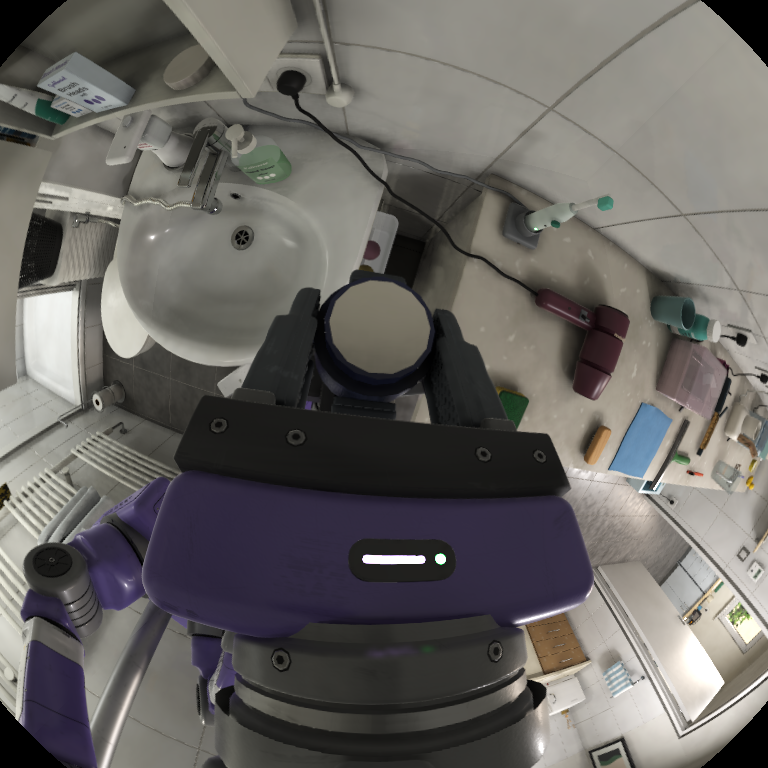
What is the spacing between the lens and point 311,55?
0.188 meters

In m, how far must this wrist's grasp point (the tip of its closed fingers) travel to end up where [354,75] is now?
0.363

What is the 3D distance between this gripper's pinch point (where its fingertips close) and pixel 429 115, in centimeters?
37.9

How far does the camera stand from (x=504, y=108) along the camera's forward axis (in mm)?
230

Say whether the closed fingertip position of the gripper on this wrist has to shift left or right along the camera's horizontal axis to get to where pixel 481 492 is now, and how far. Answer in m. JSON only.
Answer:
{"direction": "right", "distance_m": 0.026}

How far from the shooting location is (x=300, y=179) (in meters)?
0.428

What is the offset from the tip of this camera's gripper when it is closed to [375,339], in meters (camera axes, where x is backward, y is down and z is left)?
(0.033, 0.014, -0.002)

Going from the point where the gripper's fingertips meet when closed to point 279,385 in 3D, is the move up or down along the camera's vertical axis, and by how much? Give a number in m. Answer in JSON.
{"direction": "down", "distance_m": 0.032}

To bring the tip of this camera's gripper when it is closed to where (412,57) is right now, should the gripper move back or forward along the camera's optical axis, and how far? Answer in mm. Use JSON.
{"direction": "forward", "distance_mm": 32}

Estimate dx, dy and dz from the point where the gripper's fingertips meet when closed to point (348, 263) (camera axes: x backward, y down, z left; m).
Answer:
(-0.329, -0.173, 0.055)

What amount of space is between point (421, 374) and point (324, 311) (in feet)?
0.168

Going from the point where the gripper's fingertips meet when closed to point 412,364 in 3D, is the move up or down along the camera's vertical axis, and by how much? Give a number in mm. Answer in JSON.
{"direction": "down", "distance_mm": 24}

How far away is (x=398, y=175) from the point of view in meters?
0.557

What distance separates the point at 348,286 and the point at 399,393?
5.0cm

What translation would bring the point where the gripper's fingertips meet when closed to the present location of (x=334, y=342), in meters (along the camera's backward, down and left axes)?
(0.035, 0.016, 0.014)

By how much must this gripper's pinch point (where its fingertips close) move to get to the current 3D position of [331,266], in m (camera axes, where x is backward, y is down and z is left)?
(-0.330, -0.168, 0.084)

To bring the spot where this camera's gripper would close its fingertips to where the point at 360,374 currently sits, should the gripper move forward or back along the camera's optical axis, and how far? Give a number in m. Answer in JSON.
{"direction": "back", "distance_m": 0.035}

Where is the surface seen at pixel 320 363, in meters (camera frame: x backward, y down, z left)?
(-0.124, -0.009, 0.027)

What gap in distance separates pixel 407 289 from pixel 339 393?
0.188 ft

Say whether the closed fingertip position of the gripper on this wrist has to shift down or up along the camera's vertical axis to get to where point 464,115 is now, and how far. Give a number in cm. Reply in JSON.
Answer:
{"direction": "up", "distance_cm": 32.3}
